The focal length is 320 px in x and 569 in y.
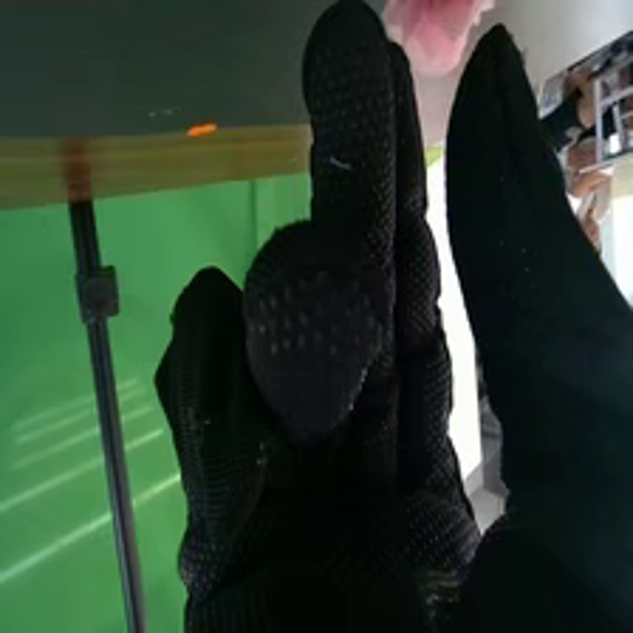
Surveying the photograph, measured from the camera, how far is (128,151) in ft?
0.837

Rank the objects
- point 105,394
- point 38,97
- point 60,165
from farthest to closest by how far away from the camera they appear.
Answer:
point 105,394 → point 60,165 → point 38,97

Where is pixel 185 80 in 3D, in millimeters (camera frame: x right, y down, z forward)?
(-84, -82, 198)

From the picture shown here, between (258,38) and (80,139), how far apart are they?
13.8 cm

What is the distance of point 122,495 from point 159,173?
200mm

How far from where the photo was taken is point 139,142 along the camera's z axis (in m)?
0.246

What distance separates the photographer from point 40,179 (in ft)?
0.849

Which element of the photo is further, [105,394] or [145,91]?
[105,394]

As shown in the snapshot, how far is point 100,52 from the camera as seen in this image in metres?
0.158

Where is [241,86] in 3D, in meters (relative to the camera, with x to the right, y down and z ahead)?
(-0.054, -0.090, 0.223)

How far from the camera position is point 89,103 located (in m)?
0.190

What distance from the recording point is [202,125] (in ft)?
0.828

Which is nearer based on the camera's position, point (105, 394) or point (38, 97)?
point (38, 97)

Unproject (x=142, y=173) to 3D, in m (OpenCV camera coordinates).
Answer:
(-0.168, -0.075, 0.302)

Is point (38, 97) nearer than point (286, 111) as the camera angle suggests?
Yes

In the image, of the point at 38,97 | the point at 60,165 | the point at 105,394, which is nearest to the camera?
the point at 38,97

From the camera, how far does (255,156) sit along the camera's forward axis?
0.350 metres

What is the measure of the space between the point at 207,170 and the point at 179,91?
0.144 m

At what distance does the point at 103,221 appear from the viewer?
1.012 metres

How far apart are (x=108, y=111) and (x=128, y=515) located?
10.10 inches

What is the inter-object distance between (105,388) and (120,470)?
0.174ft

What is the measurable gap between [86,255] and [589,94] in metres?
2.702

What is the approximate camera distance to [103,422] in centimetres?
34.3
